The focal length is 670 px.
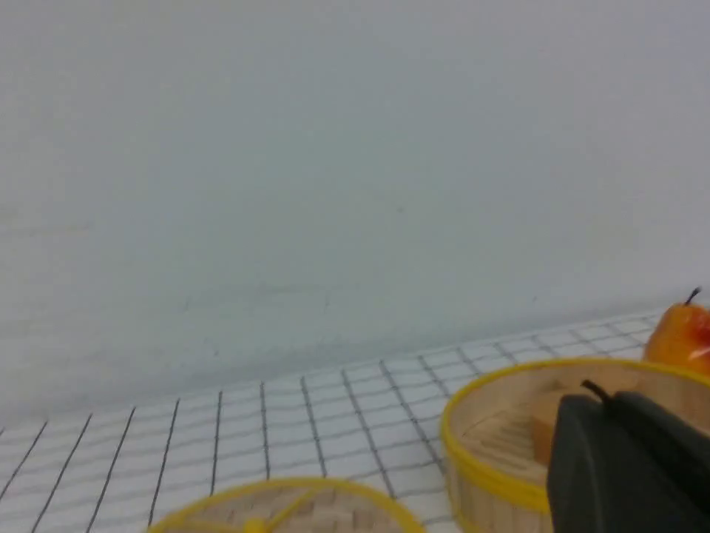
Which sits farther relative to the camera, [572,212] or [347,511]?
[572,212]

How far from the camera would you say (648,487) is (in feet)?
0.292

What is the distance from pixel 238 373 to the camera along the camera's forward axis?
75.9 centimetres

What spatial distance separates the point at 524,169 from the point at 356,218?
7.80 inches

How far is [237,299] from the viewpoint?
2.398 ft

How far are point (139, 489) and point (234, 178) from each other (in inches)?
12.34

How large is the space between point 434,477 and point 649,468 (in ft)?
1.537

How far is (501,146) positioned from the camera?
74.0 cm

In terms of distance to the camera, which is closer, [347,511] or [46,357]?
[347,511]

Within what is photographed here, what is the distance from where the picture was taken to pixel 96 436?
66.9 centimetres

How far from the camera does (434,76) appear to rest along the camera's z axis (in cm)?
70.2

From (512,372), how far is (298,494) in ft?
0.671

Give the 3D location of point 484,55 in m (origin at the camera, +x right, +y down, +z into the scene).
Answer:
(0.135, -0.220, 0.707)

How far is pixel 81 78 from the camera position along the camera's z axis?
2.086 feet

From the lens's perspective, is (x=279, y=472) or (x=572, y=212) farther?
(x=572, y=212)

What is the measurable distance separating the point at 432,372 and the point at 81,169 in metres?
0.421

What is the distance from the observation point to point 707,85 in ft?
2.521

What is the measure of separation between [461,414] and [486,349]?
0.871 ft

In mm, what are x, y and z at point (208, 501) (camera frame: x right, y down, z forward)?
(-105, 169, 476)

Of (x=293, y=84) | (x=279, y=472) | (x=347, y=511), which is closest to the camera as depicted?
(x=347, y=511)

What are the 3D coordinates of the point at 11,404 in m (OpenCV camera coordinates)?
(-0.372, 0.150, 0.718)

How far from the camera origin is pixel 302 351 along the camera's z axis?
2.515ft

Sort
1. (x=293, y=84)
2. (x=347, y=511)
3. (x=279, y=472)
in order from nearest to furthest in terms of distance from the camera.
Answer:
(x=347, y=511), (x=279, y=472), (x=293, y=84)
